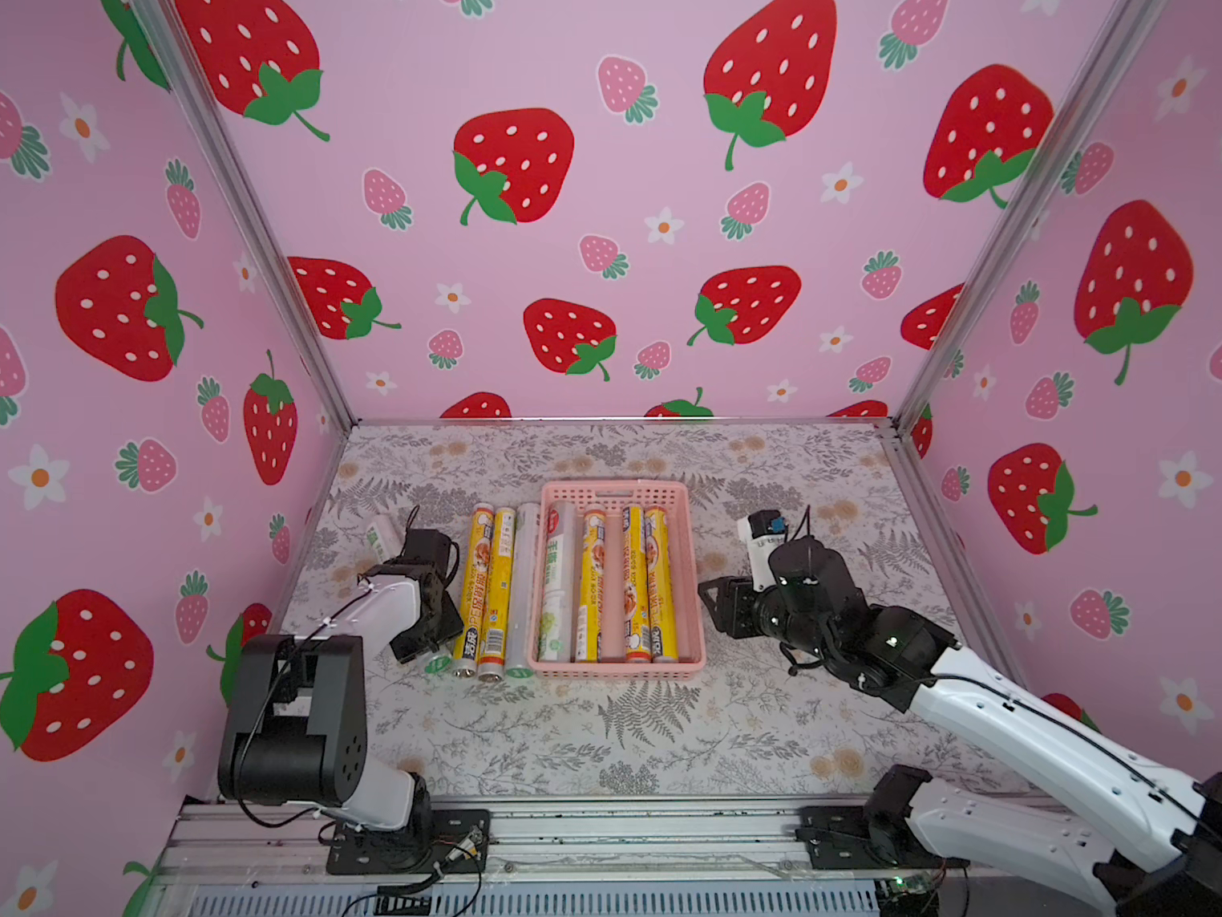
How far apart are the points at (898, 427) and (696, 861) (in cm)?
95.2
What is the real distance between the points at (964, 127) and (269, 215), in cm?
105.2
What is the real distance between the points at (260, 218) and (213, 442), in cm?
35.8
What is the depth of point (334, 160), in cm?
86.9
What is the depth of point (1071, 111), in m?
0.802
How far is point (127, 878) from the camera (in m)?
0.692
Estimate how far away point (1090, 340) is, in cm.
81.0
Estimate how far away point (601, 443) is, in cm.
120.6
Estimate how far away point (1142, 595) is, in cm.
75.3
